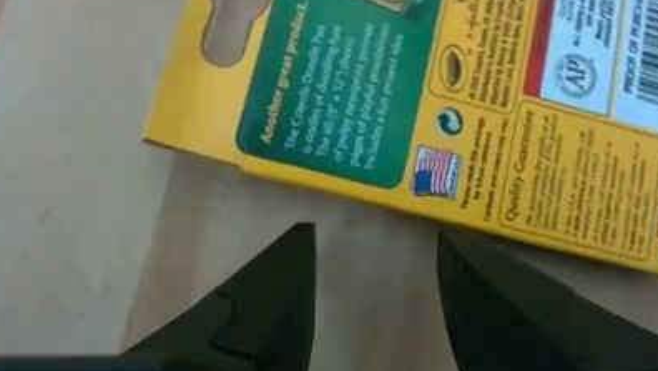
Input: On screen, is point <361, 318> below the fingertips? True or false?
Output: true
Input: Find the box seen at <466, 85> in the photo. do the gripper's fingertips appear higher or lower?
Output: lower
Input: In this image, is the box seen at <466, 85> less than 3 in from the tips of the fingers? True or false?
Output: true
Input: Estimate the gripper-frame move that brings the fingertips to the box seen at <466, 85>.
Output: 0.7 in right, 1.2 in up, 0.5 in forward
